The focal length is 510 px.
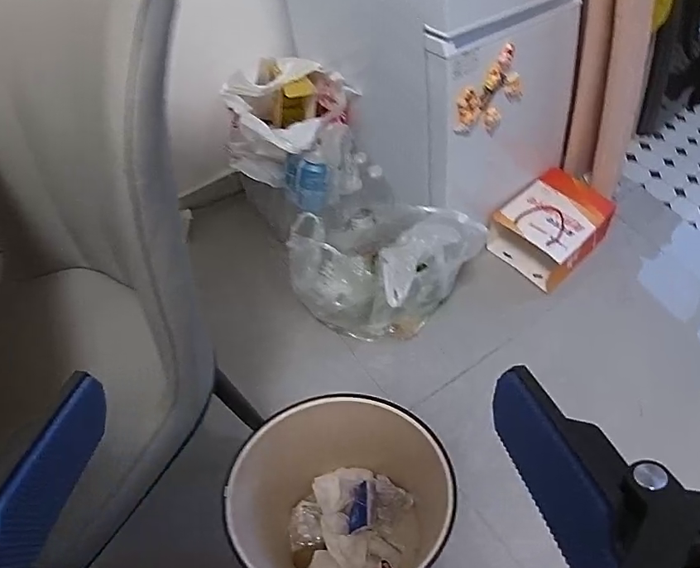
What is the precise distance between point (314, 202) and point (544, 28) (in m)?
0.597

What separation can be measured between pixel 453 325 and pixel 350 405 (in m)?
0.575

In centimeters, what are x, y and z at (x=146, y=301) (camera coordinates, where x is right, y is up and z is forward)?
(-19.8, -2.0, 47.2)

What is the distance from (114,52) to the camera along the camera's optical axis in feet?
1.149

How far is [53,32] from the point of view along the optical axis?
1.540ft

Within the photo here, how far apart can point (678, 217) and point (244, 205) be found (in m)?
1.250

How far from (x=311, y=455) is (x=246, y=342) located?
0.504 m

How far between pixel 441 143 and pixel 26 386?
2.641 ft

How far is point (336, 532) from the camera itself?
663 mm

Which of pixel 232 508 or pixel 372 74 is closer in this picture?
pixel 232 508

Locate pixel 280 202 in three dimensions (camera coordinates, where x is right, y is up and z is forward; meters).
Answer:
(-0.155, 0.184, 1.130)

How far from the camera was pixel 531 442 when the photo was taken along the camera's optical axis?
0.098 m

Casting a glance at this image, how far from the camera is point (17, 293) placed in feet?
2.211

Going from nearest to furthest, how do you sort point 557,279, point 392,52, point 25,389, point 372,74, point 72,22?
point 72,22
point 25,389
point 392,52
point 372,74
point 557,279

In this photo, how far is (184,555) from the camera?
82.1 cm

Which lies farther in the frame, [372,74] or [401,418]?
[372,74]

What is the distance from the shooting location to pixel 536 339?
1.054 meters

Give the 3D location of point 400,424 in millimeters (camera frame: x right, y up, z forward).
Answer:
(59, -160, 563)

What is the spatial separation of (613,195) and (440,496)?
968 millimetres

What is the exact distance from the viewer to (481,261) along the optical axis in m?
1.203

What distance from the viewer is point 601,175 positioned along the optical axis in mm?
1140

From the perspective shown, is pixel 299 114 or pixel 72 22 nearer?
pixel 72 22

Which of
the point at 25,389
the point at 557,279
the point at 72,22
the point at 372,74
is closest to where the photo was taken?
the point at 72,22
